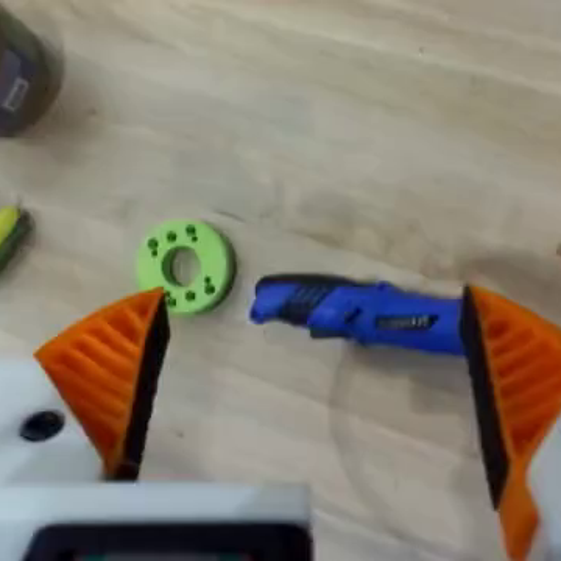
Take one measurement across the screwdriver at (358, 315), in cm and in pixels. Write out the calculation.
Physical size: about 5.1 cm
Edges: (355, 342), (363, 282)
Size in pixels = sqrt((363 - 355)^2 + (342 - 282)^2) = 61 px
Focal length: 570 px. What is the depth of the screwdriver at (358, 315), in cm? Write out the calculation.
Depth = focal length * physical size / size in pixels = 570 * 5.1 / 61 = 47.7 cm
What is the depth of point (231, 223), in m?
0.532
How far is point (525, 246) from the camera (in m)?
0.483
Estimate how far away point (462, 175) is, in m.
0.495
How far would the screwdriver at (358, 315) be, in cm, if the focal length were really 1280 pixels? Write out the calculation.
Depth = focal length * physical size / size in pixels = 1280 * 5.1 / 61 = 107.0 cm
